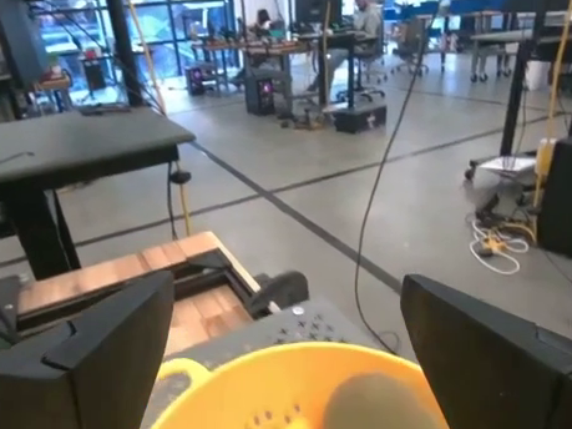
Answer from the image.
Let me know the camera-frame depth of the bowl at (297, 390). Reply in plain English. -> Approximately 0.208 m.
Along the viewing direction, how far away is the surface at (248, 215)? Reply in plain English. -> Close to 2.810 m.
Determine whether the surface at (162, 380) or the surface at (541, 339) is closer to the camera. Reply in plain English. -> The surface at (541, 339) is the nearer one.
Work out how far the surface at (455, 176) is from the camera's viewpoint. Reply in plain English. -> Around 3.198 m.
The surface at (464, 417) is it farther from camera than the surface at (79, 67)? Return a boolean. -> False
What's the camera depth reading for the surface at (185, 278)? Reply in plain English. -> Its depth is about 0.632 m.
